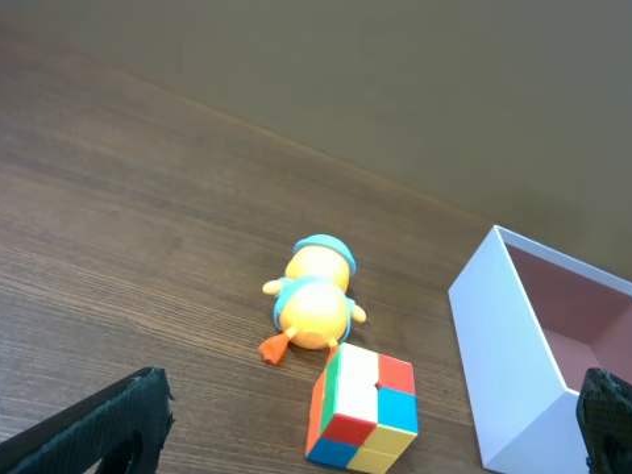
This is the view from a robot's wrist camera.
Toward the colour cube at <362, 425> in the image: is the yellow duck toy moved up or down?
down
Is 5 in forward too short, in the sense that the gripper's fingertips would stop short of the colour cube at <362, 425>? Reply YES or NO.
NO
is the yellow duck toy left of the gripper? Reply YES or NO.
YES
